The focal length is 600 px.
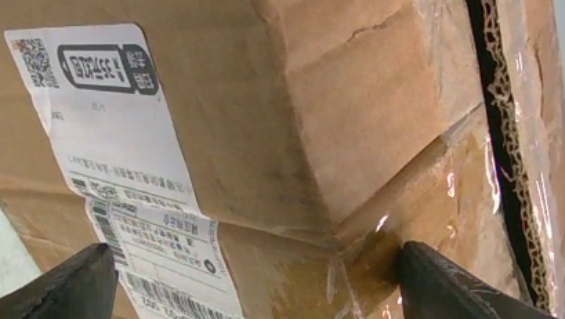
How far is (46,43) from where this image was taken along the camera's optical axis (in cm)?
16.5

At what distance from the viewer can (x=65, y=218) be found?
22.2cm

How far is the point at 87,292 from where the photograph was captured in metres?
0.123

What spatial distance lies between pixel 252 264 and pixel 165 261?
0.139 feet

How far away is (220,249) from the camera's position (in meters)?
0.162

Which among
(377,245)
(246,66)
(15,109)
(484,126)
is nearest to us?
(246,66)

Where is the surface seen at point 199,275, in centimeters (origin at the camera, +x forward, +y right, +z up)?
(17.8, -2.5, -3.5)

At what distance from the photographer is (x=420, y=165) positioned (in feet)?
0.492

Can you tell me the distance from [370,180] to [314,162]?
19 mm

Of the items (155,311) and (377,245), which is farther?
(155,311)

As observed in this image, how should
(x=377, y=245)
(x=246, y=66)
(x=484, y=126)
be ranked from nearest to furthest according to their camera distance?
(x=246, y=66) < (x=377, y=245) < (x=484, y=126)

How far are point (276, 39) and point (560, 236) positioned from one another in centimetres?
14.5

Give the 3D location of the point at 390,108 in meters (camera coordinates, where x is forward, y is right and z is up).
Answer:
(0.139, 0.025, 0.012)

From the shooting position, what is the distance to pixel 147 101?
0.148 meters

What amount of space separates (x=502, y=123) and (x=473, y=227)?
0.032m

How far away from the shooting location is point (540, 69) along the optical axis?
0.626 ft

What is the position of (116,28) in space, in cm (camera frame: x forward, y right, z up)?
(14.1, -3.9, 3.1)

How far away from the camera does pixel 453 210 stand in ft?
0.540

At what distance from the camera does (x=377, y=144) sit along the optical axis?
0.137 m

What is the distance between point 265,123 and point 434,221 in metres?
0.060

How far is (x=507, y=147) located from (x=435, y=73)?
44 millimetres

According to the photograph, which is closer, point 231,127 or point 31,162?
point 231,127

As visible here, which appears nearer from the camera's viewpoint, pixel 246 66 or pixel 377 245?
pixel 246 66
